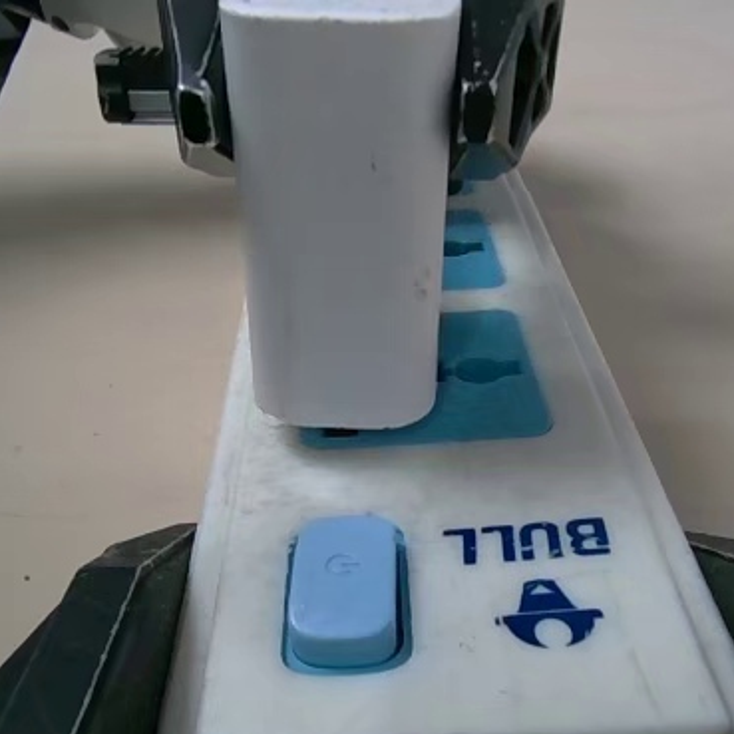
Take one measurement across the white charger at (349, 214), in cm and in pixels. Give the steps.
Physical size ≈ 2.1 cm
Endpoints: (245, 214), (444, 214)
Size in pixels = 444 − 245 = 199 px
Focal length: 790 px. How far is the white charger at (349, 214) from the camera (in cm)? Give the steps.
Depth = focal length × physical size / size in pixels = 790 × 2.1 / 199 = 8.3 cm
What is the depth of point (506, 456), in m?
0.095
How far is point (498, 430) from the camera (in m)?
0.099
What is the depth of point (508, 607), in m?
0.078
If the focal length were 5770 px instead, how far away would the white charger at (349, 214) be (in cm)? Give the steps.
Depth = focal length × physical size / size in pixels = 5770 × 2.1 / 199 = 60.9 cm
